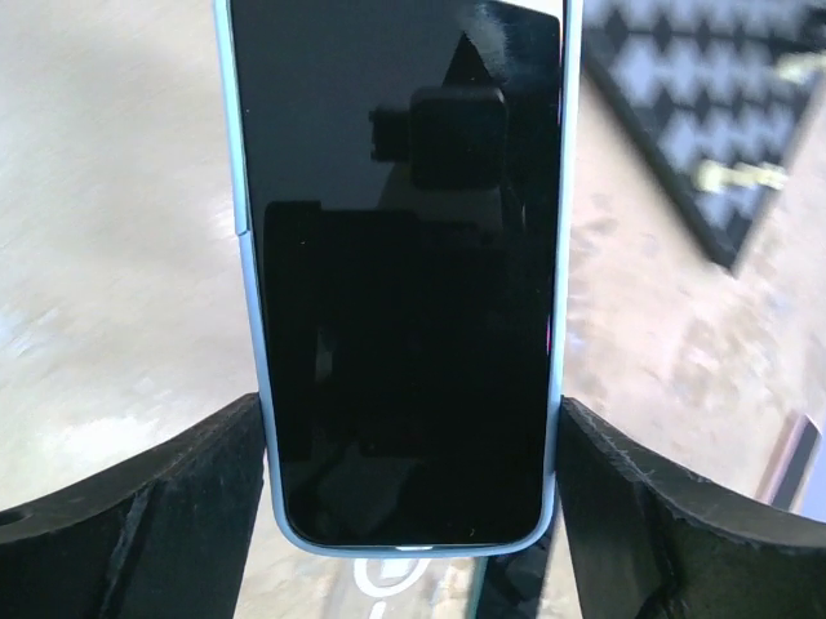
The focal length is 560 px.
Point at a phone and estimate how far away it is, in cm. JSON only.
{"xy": [399, 99], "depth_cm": 10.9}
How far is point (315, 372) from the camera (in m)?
0.13
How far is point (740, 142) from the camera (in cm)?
46.5
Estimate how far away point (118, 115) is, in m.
0.23
